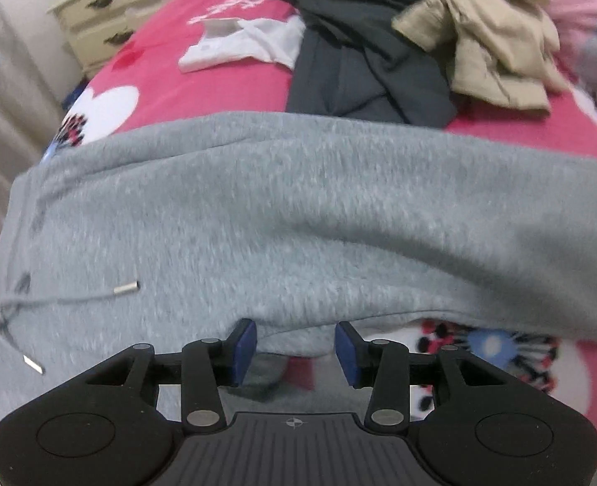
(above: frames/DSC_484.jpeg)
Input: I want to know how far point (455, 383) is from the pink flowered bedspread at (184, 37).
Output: 0.490 metres.
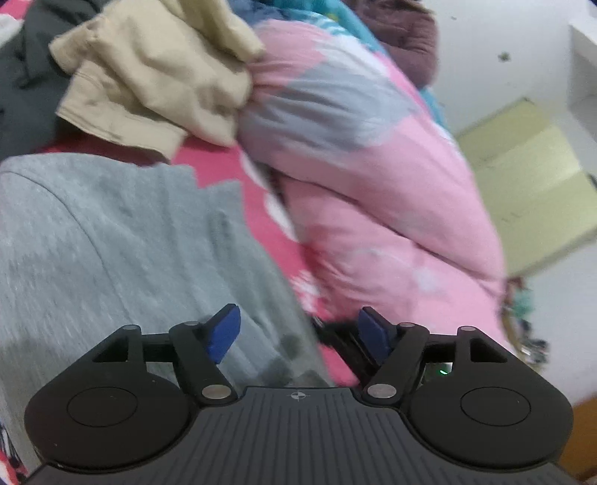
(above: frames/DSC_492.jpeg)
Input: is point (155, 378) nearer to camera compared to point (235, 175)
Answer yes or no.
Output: Yes.
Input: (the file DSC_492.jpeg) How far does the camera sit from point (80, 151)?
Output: 0.196 metres.
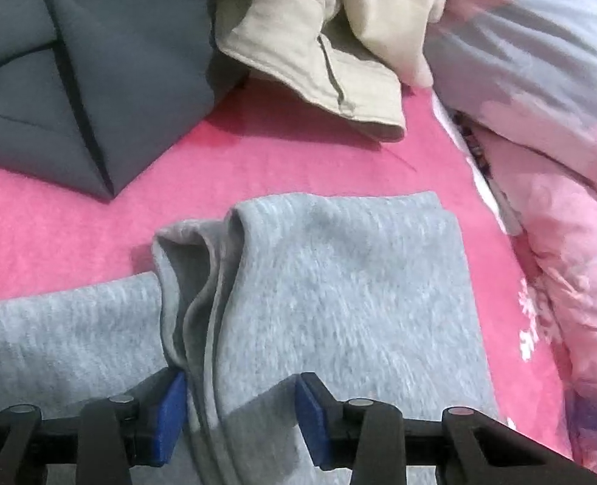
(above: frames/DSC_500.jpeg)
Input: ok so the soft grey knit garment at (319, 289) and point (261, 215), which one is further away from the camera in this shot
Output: The soft grey knit garment at (319, 289).
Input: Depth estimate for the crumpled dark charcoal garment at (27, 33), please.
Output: 0.136 metres.
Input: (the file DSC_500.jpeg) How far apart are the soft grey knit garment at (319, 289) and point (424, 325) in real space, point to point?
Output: 0.082 metres.
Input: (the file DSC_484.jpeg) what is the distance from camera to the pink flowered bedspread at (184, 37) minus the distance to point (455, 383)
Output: 0.286 metres.
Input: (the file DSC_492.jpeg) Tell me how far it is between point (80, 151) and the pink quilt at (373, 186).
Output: 0.350 metres.
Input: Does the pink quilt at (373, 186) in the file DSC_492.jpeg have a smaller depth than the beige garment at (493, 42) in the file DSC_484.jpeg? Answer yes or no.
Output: No.
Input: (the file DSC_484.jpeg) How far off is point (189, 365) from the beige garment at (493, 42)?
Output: 0.377 metres.
